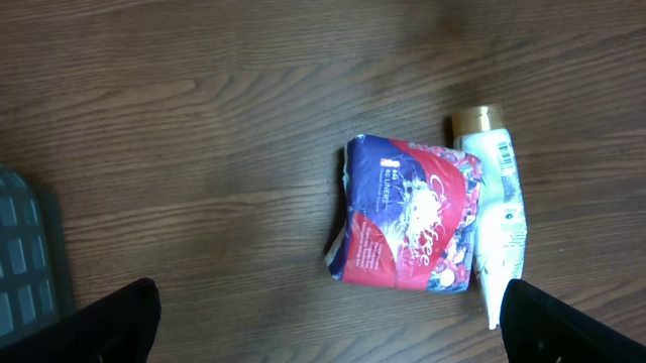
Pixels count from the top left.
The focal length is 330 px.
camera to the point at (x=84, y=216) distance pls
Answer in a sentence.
The photo places the point at (x=84, y=216) at a depth of 318 mm.
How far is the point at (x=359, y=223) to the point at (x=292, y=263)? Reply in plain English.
Straight-line distance, the point at (x=359, y=223) to the point at (x=292, y=263): 94 mm.
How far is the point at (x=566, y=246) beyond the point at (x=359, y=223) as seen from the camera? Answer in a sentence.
Behind the point at (x=359, y=223), at a greater camera distance, sits the point at (x=566, y=246), by 76 mm.
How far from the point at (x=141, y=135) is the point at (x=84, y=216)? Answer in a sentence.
The point at (x=141, y=135) lies at a distance from the point at (x=84, y=216) of about 96 mm.
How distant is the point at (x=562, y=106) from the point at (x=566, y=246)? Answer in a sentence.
The straight-line distance between the point at (x=566, y=246) and the point at (x=562, y=106) is 157 mm.
